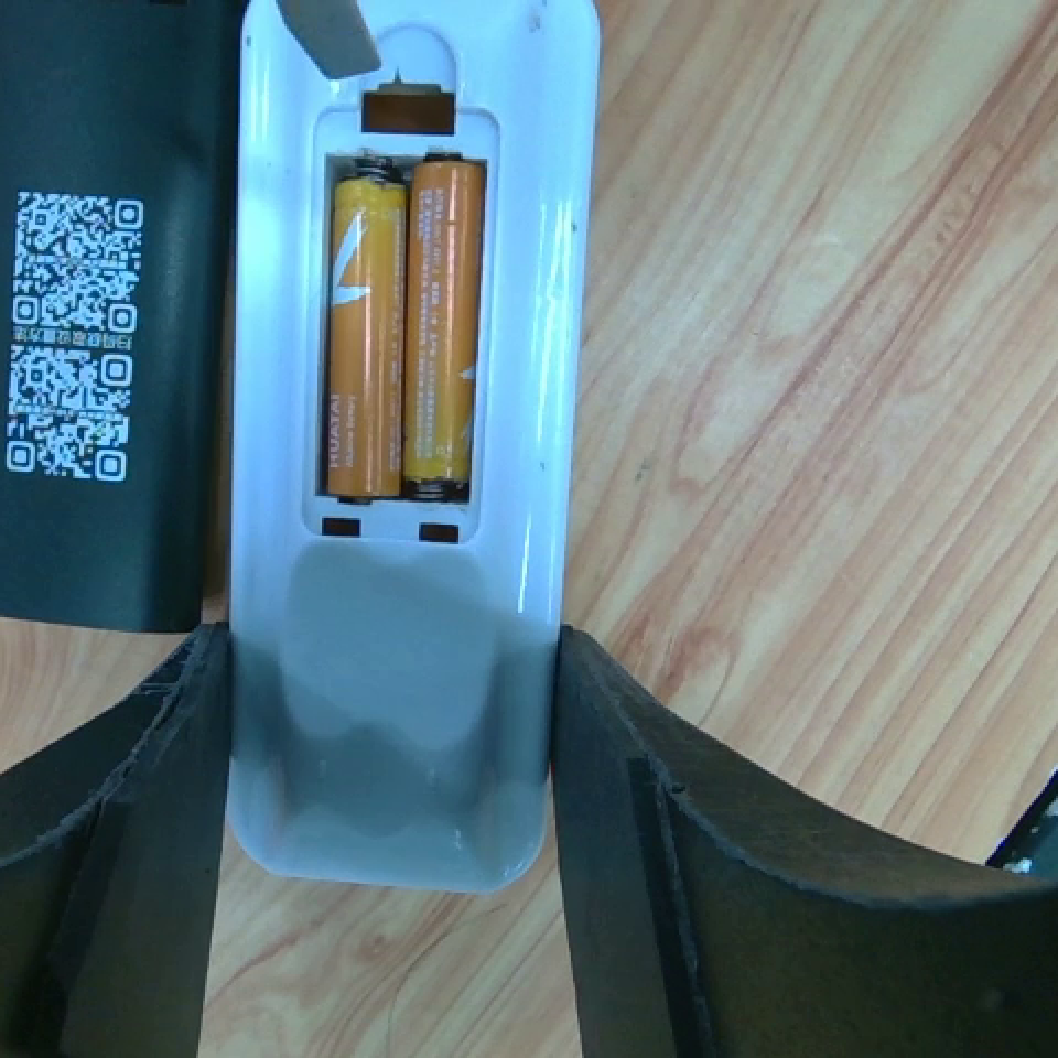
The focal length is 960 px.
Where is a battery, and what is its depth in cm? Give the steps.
Position in the image: (448, 177)
Edges: (433, 498), (450, 157)
Span in pixels = √((450 − 433)² + (498 − 157)²) = 341 px
Real span ≈ 4.5 cm
Distance = focal length × real span ÷ span in pixels = 960 × 4.5 ÷ 341 = 12.7 cm
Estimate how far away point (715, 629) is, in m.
0.149
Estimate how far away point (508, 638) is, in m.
0.131
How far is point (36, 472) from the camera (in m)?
0.139
